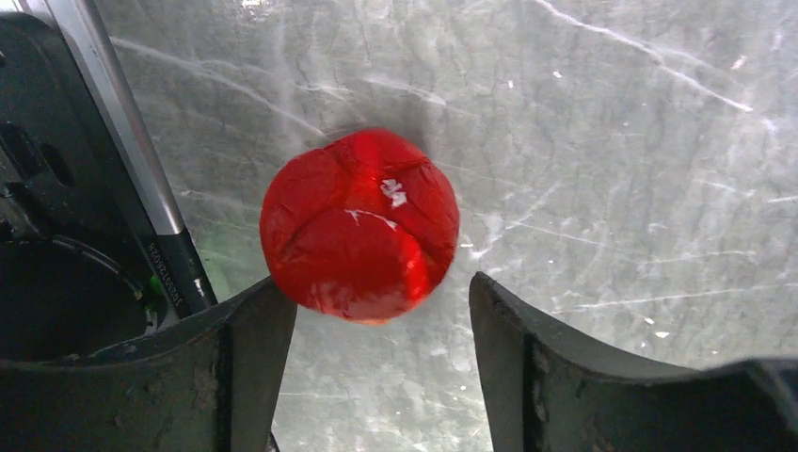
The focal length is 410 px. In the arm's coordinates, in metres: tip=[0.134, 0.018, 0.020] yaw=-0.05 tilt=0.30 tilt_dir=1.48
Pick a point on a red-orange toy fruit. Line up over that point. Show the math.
Red-orange toy fruit: at (359, 224)
Spot straight below the gripper: (382, 243)
Error right in the picture ~ -0.005 m
Error up in the picture ~ 0.039 m
Picture right, in the arm's axes = (cos(yaw), sin(yaw)) = (cos(-0.05), sin(-0.05)) = (0.999, -0.050)
Picture up, in the arm's axes = (-sin(yaw), cos(yaw)) = (0.050, 0.999)
Move = error right * picture right + error up * picture up = -0.005 * (0.999, -0.050) + 0.039 * (0.050, 0.999) = (-0.003, 0.039) m
Goal = tip + move = (0.134, 0.018) + (-0.003, 0.039) = (0.131, 0.057) m
Distance to move = sqrt((-0.003)**2 + 0.039**2) = 0.039 m
Lined up to begin with (within 0.02 m)? 0.039 >= 0.02, so no
